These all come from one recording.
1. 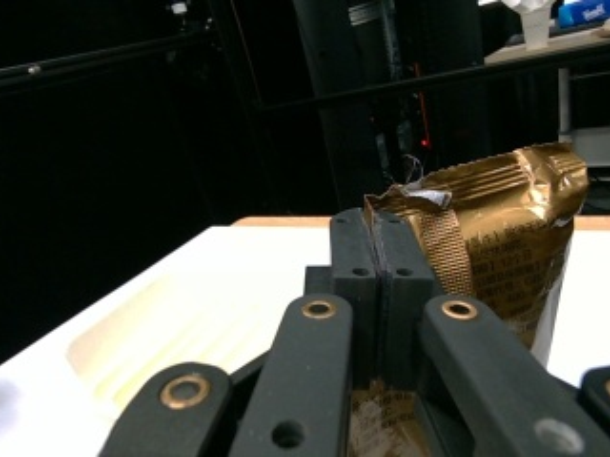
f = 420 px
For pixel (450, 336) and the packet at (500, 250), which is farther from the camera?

The packet at (500, 250).

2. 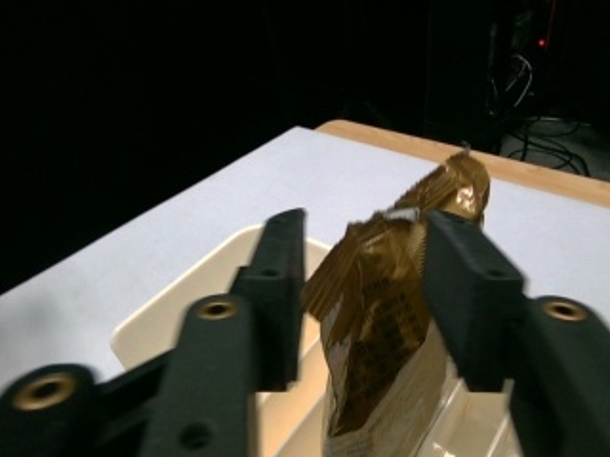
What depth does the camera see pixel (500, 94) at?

Approximately 1.61 metres.

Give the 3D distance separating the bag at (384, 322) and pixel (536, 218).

Approximately 0.34 metres.

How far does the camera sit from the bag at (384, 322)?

Approximately 0.10 metres.

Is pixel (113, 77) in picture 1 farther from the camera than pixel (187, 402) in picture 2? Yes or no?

Yes.

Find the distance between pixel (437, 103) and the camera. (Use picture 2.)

Approximately 1.43 metres.

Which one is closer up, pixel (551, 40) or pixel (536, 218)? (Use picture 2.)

Pixel (536, 218).

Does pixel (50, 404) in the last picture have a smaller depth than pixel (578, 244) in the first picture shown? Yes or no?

Yes.

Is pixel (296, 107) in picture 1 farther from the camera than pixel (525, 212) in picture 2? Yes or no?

Yes.

